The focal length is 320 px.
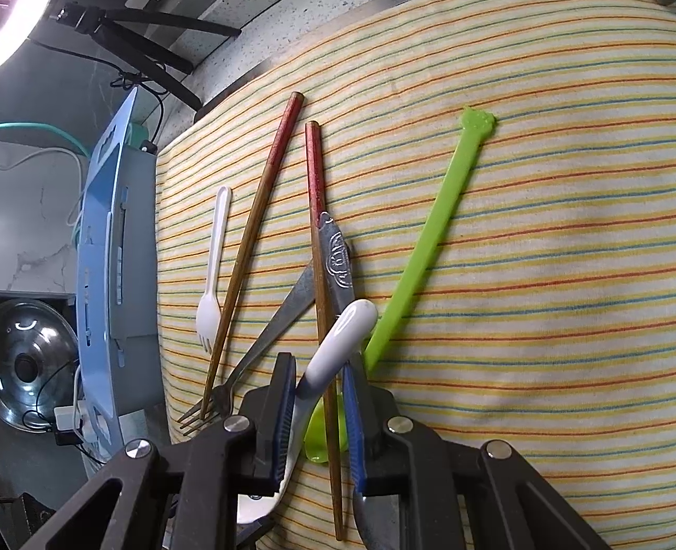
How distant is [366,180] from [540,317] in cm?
9.3

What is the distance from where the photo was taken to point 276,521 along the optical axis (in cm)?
15.6

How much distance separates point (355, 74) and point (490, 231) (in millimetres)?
108

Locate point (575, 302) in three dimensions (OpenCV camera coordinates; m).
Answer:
(0.082, 0.009, 0.089)

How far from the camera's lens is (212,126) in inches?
8.60

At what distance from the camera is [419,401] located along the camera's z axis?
121mm

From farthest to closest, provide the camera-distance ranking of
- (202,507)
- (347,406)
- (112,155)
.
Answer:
(112,155) → (347,406) → (202,507)

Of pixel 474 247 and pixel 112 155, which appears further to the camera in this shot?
pixel 112 155

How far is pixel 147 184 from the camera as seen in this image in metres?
0.26

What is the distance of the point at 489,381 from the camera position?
105mm

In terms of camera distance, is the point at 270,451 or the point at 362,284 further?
the point at 362,284

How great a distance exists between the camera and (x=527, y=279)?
0.329 ft

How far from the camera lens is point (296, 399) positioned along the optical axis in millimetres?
115

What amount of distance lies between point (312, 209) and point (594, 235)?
0.399 ft

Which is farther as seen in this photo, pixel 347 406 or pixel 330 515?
pixel 330 515

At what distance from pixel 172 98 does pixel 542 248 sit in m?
0.47

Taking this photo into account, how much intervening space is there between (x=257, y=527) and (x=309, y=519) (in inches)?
1.20

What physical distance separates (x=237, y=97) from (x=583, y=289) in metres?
0.23

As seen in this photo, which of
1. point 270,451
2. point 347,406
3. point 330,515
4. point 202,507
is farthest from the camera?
point 330,515

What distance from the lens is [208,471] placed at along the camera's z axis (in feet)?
0.19

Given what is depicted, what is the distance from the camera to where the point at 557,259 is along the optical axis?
0.09 metres

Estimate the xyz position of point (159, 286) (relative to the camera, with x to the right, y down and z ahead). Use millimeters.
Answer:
(-154, 9, 250)

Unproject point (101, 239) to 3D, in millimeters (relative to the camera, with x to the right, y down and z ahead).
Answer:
(-313, -48, 344)
